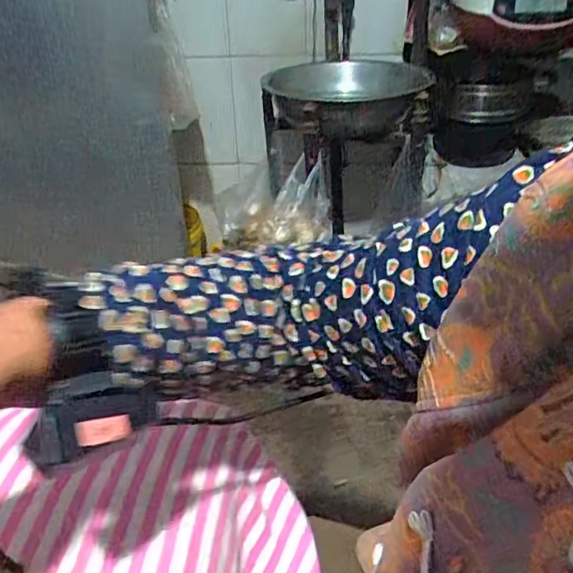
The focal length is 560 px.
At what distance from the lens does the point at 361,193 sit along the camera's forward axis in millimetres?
1340

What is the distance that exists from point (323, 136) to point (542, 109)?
72.4 cm

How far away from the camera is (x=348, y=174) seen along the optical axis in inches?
49.52

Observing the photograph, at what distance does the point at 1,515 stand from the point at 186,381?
0.198 meters

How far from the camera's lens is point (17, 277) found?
181.9cm

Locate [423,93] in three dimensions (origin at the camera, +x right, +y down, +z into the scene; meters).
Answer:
(0.291, -0.410, 1.186)

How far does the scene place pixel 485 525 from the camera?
233 mm

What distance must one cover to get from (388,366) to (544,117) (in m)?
1.429

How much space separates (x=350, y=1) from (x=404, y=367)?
113.5cm

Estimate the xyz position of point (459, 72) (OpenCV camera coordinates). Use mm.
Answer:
(405, -503, 1307)

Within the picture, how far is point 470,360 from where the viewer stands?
0.255 meters

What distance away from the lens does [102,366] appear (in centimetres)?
29.8

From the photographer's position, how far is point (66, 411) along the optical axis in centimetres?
28.3

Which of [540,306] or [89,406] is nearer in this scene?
[540,306]

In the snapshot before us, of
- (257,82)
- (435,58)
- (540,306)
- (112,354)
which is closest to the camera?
(540,306)

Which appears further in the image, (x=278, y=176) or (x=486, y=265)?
(x=278, y=176)

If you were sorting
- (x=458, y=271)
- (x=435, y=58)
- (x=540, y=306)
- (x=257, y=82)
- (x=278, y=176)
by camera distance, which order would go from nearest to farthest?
1. (x=540, y=306)
2. (x=458, y=271)
3. (x=435, y=58)
4. (x=278, y=176)
5. (x=257, y=82)

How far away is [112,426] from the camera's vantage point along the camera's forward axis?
0.291 metres

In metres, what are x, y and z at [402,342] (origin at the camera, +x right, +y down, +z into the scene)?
(0.064, 0.031, 0.307)

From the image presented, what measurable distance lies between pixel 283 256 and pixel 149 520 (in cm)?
23.2

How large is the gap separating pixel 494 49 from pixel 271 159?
1.942 feet

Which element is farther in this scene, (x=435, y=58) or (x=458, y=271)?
(x=435, y=58)

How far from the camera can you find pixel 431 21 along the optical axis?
1221mm
